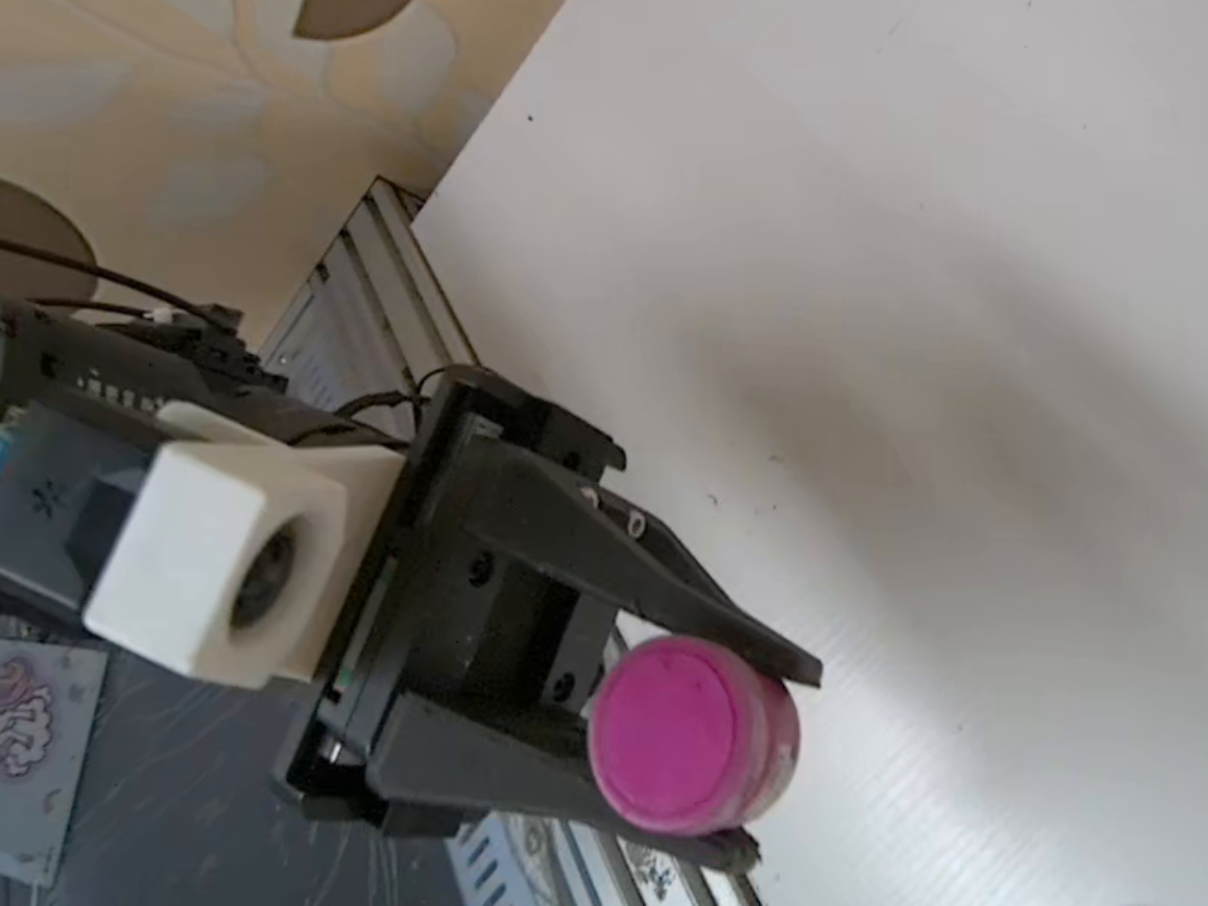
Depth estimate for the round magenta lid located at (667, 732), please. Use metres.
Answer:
0.187 metres
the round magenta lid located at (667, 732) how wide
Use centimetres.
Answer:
3.2 centimetres
